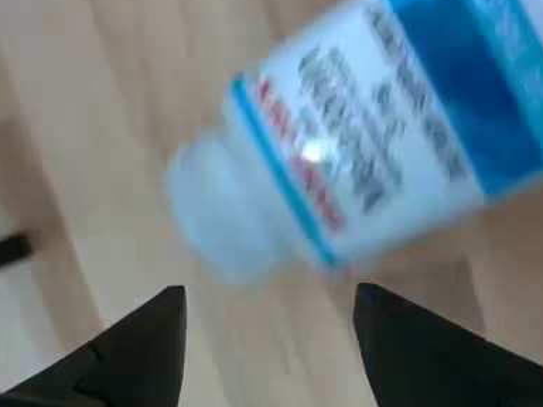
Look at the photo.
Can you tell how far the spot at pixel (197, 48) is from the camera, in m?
approx. 0.138 m
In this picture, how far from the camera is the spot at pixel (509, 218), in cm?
approx. 12.4 cm
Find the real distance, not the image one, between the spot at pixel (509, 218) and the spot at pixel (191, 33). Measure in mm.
approx. 102 mm
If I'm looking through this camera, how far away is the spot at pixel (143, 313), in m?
approx. 0.085 m
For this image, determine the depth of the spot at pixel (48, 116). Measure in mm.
approx. 159 mm
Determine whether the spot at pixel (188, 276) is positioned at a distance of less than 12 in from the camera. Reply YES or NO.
YES
